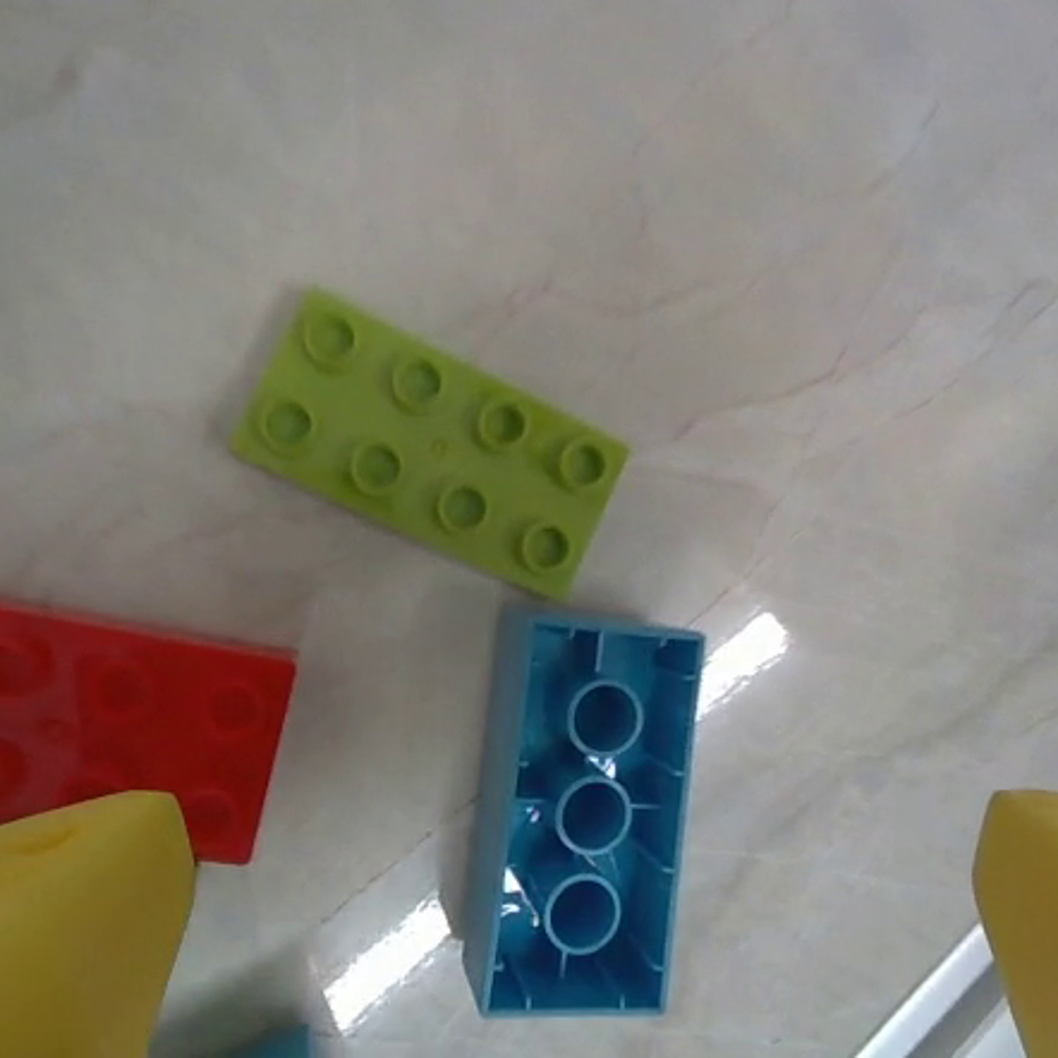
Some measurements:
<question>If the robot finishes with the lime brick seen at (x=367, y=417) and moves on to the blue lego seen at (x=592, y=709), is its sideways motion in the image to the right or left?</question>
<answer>right</answer>
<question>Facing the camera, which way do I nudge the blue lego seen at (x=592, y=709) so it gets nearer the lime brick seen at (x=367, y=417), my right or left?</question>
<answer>right</answer>
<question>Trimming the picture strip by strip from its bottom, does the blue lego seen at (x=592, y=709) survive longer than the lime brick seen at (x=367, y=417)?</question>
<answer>no</answer>
